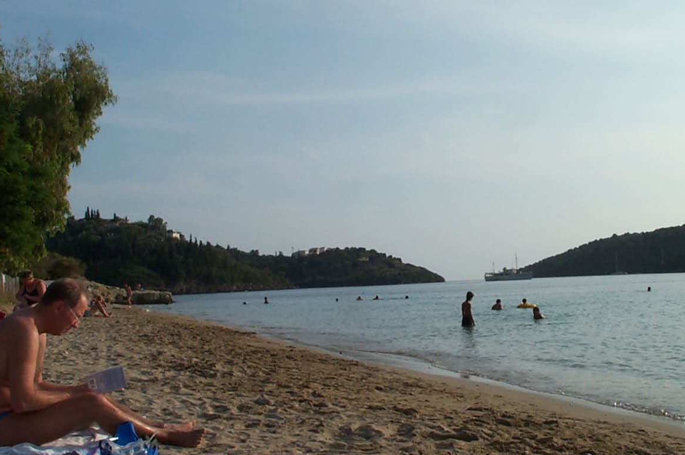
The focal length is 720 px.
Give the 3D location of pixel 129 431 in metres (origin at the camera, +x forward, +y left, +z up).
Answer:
(4.70, 1.39, -1.33)

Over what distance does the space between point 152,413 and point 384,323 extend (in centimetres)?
2454

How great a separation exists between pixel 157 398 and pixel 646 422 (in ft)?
18.1

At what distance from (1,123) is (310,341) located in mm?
11182

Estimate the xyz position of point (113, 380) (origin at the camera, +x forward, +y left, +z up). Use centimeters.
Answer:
(520, 166, -111)

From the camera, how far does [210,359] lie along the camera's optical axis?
13295mm

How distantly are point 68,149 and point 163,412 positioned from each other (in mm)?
20631

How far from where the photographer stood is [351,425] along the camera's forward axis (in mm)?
6570

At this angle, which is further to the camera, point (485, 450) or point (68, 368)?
point (68, 368)

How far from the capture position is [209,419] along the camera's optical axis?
6.60 metres

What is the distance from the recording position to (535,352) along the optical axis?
16.8m

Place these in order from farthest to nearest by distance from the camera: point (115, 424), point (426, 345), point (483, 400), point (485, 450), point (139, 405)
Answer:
point (426, 345)
point (483, 400)
point (139, 405)
point (485, 450)
point (115, 424)

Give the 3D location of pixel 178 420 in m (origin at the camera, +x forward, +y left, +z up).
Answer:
(6.60, 1.50, -1.77)

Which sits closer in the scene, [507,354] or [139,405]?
[139,405]

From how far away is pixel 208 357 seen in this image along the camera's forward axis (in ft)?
45.4

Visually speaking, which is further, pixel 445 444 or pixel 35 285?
pixel 35 285

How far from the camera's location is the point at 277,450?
17.6 feet

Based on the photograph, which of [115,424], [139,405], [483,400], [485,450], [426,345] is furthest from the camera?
[426,345]

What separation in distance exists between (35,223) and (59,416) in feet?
68.8

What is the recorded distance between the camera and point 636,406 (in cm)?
961

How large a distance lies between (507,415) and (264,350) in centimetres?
954

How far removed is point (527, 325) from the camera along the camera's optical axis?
26.0m

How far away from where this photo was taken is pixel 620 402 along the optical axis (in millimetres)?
10057
